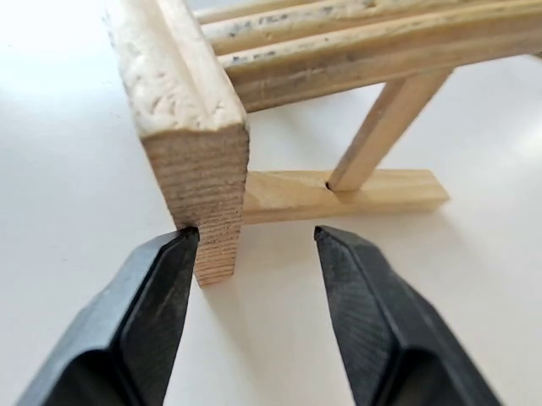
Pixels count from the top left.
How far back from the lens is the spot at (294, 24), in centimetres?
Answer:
About 8.3 centimetres from the camera.
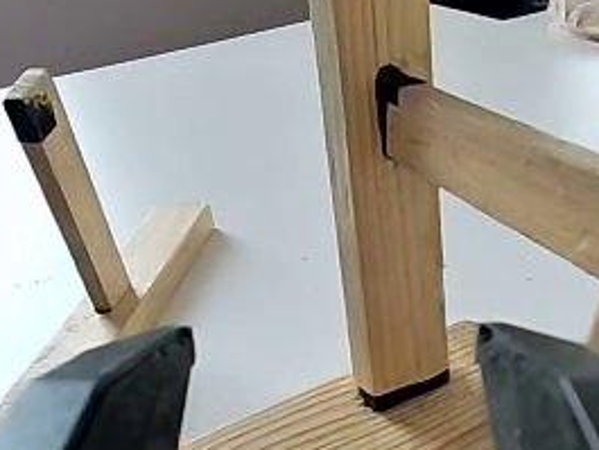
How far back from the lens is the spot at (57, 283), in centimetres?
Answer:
About 41.4 centimetres from the camera.
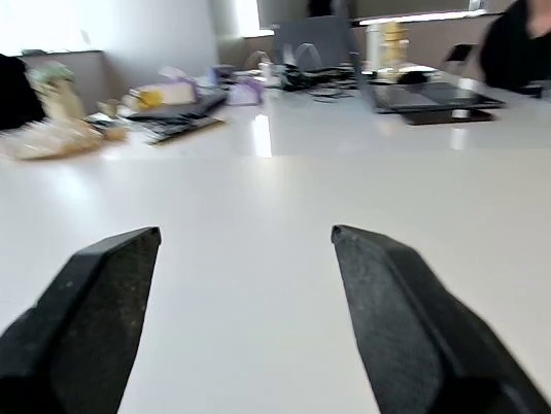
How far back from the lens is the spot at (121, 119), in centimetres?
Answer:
About 70.0 centimetres from the camera.
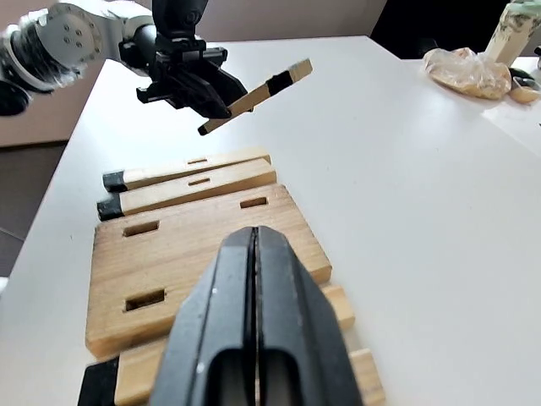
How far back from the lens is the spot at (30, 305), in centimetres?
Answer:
About 25.3 centimetres from the camera.
